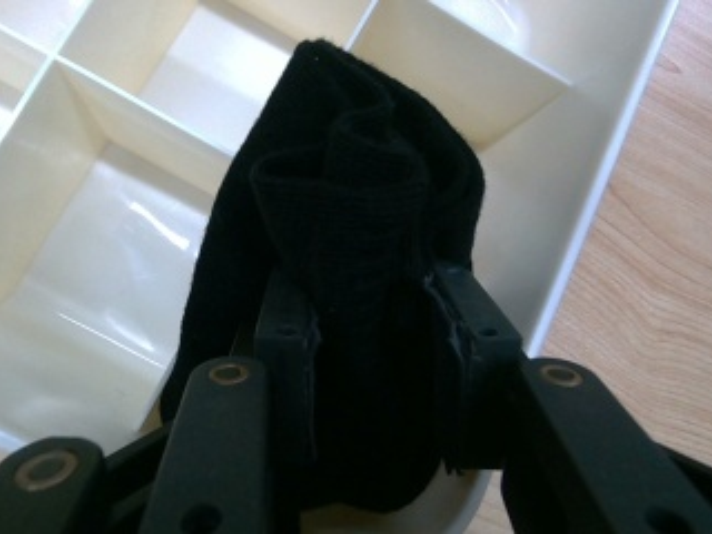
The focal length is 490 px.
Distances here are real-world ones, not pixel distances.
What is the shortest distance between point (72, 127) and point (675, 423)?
0.737ft

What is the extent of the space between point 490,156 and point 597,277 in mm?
62

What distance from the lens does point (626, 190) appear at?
0.634 feet

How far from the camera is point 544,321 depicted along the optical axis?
8.8 cm

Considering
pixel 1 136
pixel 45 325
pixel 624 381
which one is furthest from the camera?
pixel 624 381

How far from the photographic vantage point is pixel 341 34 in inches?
6.13

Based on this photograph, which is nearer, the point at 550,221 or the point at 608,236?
the point at 550,221

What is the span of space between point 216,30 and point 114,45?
45 millimetres

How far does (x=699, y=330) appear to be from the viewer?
19.3cm

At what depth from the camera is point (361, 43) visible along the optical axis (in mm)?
148

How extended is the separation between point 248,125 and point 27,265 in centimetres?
8.1

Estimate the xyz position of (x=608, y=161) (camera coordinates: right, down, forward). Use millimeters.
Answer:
(50, -21, 99)

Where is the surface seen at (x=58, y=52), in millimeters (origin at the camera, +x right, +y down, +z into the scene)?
(-67, -49, 104)

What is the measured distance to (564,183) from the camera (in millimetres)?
111

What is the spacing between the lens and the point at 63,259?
0.469 ft

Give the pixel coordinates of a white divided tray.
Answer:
(624, 134)

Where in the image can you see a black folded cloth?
(345, 190)

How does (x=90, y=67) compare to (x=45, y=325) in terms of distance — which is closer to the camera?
(x=90, y=67)

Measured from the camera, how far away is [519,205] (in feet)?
0.424
